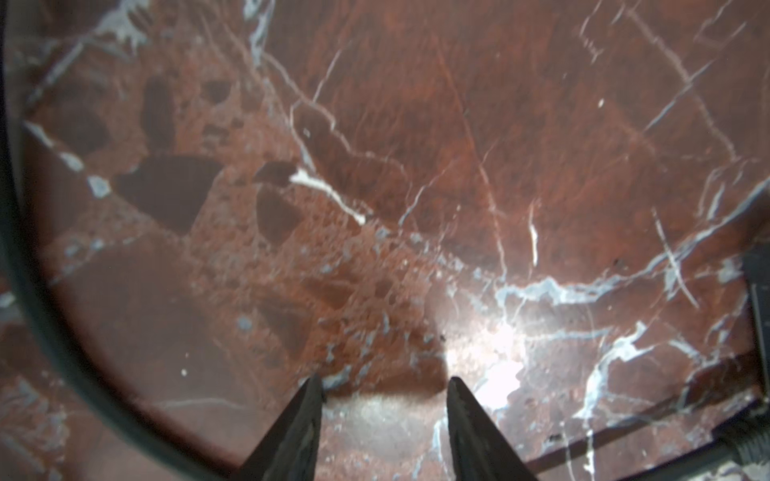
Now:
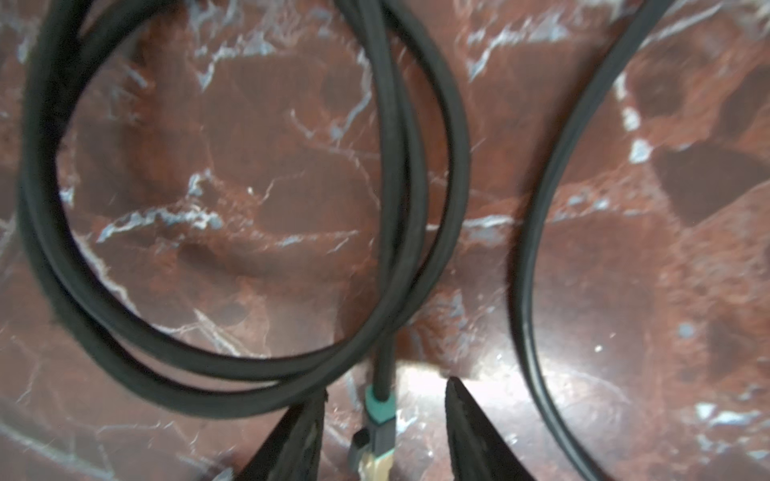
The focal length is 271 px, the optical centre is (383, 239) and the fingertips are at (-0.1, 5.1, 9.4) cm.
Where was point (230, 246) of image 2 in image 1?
out of view
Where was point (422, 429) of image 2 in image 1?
out of view
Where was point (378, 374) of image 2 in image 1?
out of view
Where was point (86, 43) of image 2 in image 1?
out of view
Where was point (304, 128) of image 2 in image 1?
out of view
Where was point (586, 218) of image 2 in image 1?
[93, 261]
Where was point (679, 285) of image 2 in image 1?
[213, 287]
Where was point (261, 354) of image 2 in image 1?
out of view
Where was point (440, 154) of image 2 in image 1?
out of view
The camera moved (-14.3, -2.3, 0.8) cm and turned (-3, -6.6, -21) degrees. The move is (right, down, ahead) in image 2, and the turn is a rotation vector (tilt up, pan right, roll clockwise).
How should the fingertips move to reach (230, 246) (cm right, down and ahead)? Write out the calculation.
In image 1: out of view, so can't triangulate
Depth ≈ 10.3 cm
Right of the camera = (x - centre x) · depth / focal length = (230 - 383) · 10.3 / 271 = -5.8 cm
Down from the camera = (y - centre y) · depth / focal length = (246 - 239) · 10.3 / 271 = 0.3 cm
Offset = (right, down, depth) - fingertips = (-5.8, 0.3, 10.3) - (-0.1, 5.1, 9.4) = (-5.7, -4.8, 0.9) cm
Would the fingertips close on that exact spot? no
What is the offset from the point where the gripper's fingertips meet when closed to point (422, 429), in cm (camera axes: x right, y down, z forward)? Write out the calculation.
In image 1: out of view, so can't triangulate
Depth ≈ 10.9 cm
Right of the camera ≈ 1.6 cm
Down from the camera ≈ 7.1 cm
Offset = (right, down, depth) - fingertips = (1.6, 7.1, 10.9) - (-0.1, 5.1, 9.4) = (1.7, 2.0, 1.5) cm
Would the fingertips close on that exact spot? no
